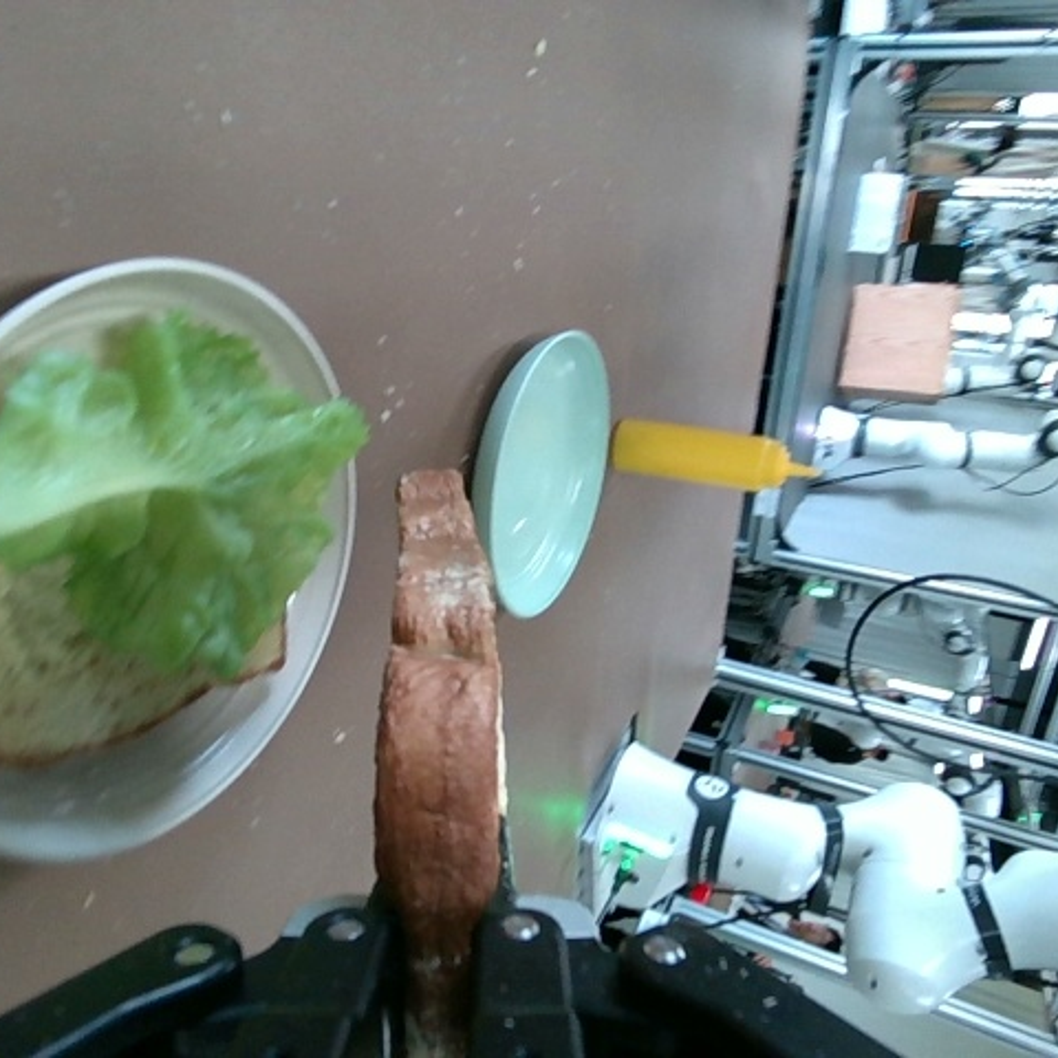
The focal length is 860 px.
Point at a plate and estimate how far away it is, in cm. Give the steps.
Position in the image: (538, 472)
Edge pixels: (511, 612), (567, 331)
Apparent span = sqrt((567 - 511)^2 + (612 - 331)^2) = 287 px
Real span ≈ 19.3 cm
Distance from the camera = focal length * real span / apparent span = 860 * 19.3 / 287 = 57.8 cm
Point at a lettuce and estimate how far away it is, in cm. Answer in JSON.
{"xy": [157, 468], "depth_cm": 25.7}
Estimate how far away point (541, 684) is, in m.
0.73
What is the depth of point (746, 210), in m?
1.10
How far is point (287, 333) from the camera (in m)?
0.33
